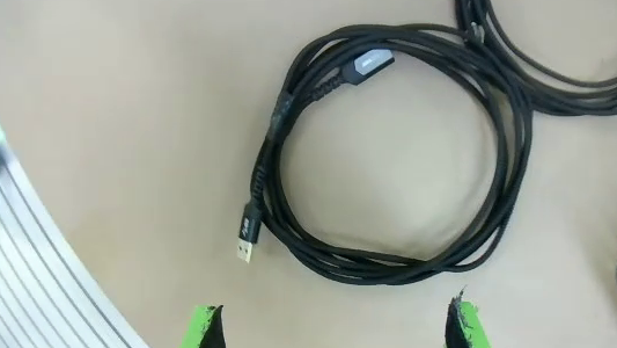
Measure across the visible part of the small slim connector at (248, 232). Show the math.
Physical size ≈ 3.6 cm
Edge pixels: (243, 260), (255, 204)
Size in the image = √((255 − 243)² + (260 − 204)²) = 57 px
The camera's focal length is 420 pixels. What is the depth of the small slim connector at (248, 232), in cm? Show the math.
Distance = focal length × physical size ÷ size in the image = 420 × 3.6 ÷ 57 = 26.5 cm
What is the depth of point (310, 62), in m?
0.252
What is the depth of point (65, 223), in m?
0.276
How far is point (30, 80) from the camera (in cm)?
26.6
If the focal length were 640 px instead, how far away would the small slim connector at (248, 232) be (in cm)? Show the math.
Distance = focal length × physical size ÷ size in the image = 640 × 3.6 ÷ 57 = 40.4 cm
